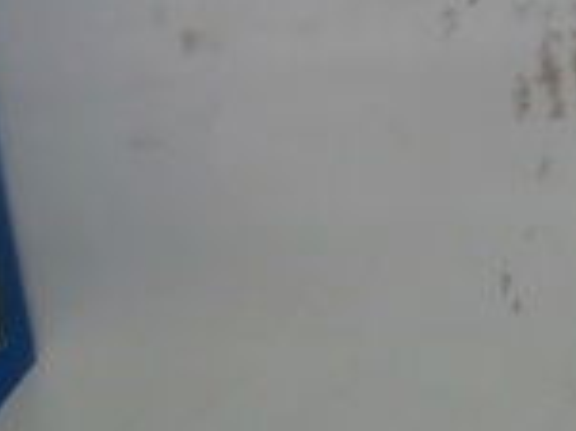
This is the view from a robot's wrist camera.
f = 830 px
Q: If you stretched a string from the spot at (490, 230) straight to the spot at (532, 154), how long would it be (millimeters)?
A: 32
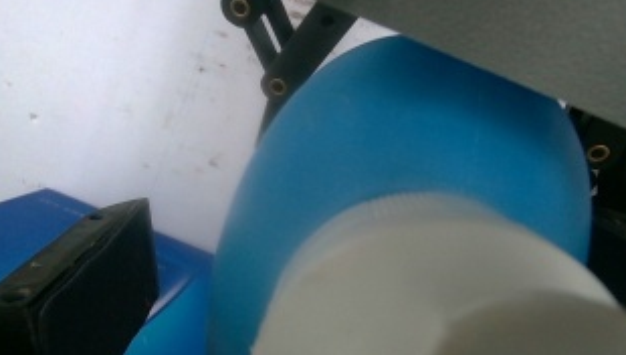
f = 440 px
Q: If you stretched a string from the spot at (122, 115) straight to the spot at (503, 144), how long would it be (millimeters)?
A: 349
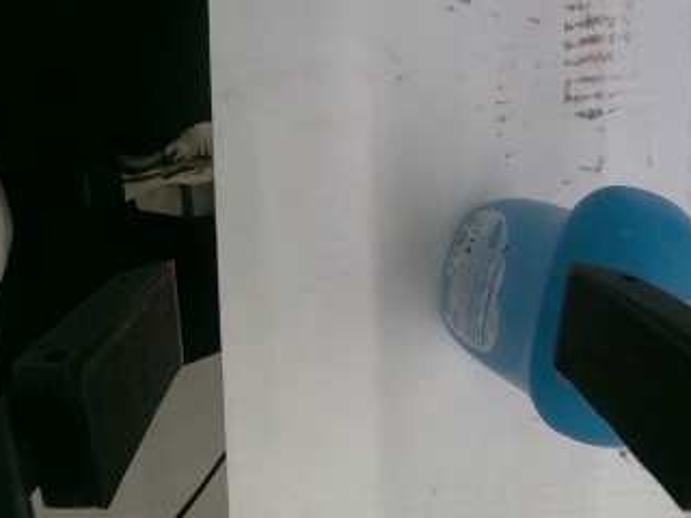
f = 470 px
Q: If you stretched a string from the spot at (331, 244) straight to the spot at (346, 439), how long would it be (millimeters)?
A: 130
